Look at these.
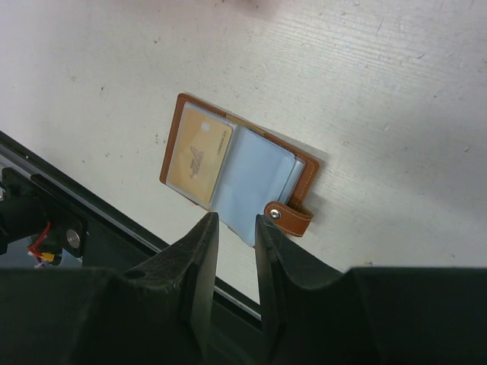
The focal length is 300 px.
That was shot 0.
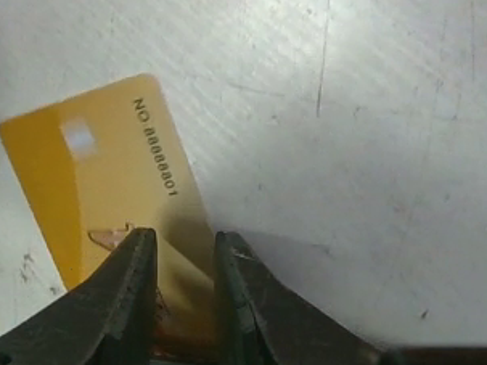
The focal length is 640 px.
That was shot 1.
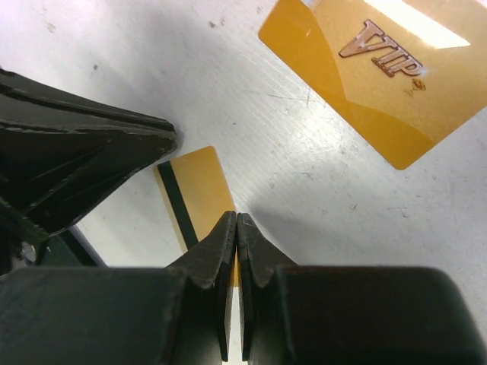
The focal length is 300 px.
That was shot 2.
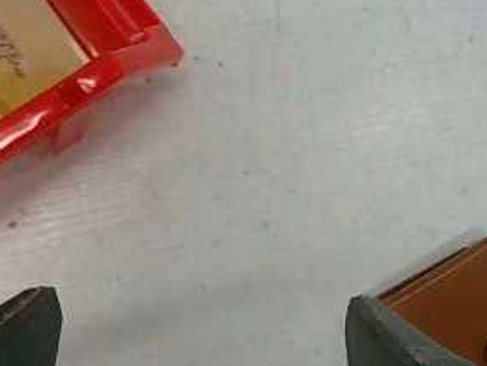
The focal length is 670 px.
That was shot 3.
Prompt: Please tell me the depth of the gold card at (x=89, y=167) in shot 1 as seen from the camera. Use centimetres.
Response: The camera sees the gold card at (x=89, y=167) in shot 1 at a depth of 15.9 cm.

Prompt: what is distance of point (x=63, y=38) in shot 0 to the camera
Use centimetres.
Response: The camera's distance to point (x=63, y=38) in shot 0 comes out to 36.1 cm.

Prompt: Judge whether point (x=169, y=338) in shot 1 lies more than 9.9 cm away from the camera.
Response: Yes.

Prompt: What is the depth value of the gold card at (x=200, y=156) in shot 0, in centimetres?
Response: The camera sees the gold card at (x=200, y=156) in shot 0 at a depth of 29.9 cm.

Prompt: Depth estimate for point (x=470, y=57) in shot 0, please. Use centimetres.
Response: Point (x=470, y=57) in shot 0 has a depth from the camera of 19.2 cm.

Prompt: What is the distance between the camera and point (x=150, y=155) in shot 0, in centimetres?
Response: The range from the camera to point (x=150, y=155) in shot 0 is 34.0 cm.

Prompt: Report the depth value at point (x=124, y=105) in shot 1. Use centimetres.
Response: From where the picture was taken, point (x=124, y=105) in shot 1 is about 14.8 cm away.

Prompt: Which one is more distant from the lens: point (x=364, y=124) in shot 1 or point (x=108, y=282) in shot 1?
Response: Of point (x=364, y=124) in shot 1 and point (x=108, y=282) in shot 1, the one with the larger depth is point (x=364, y=124) in shot 1.

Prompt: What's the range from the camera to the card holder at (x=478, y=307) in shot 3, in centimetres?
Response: Judging by eye, the card holder at (x=478, y=307) in shot 3 is 30.9 cm from the camera.

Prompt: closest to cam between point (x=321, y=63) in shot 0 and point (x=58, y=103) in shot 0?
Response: Checking point (x=321, y=63) in shot 0 against point (x=58, y=103) in shot 0, the one with less depth is point (x=321, y=63) in shot 0.

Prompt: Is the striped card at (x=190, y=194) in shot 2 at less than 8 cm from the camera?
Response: No.

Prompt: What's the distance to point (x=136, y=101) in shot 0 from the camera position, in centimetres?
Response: The range from the camera to point (x=136, y=101) in shot 0 is 33.1 cm.

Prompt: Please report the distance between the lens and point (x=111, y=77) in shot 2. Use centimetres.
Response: The distance from the camera to point (x=111, y=77) in shot 2 is 19.1 cm.

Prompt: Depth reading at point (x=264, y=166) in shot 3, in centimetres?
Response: The camera sees point (x=264, y=166) in shot 3 at a depth of 30.5 cm.

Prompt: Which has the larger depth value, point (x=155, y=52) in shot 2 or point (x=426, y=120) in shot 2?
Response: Of the pair point (x=155, y=52) in shot 2 and point (x=426, y=120) in shot 2, the one farther out is point (x=155, y=52) in shot 2.

